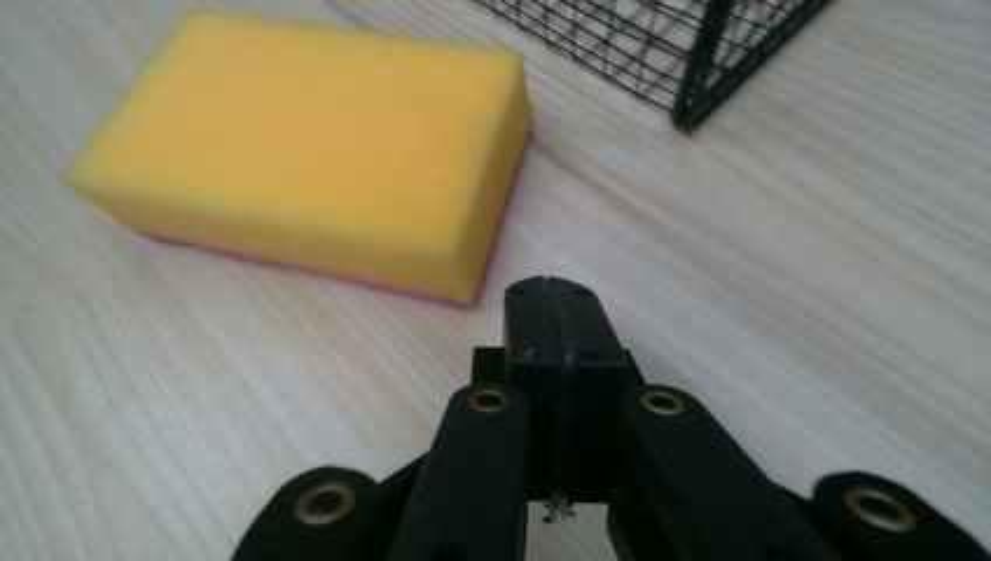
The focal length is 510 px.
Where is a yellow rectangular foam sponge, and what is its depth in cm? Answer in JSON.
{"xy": [305, 146], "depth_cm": 13.1}
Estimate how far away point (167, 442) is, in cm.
12.9
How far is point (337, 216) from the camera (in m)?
0.121
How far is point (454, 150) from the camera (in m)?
0.127
